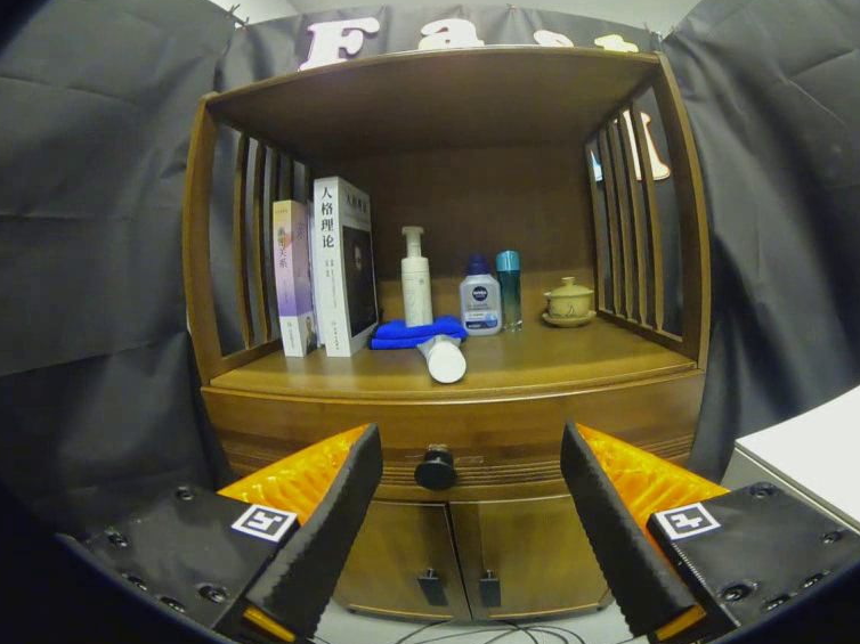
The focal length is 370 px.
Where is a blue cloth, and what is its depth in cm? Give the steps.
Pixel: (395, 337)
Opposite edges: (373, 336), (463, 328)
Size in pixels = sqrt((463 - 373)^2 + (336 - 328)^2) = 90 px
Actual size ≈ 12.9 cm
Depth = focal length * actual size / size in pixels = 370 * 12.9 / 90 = 53.0 cm
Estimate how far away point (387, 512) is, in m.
0.325
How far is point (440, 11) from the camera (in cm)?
136.0
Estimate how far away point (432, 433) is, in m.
0.321
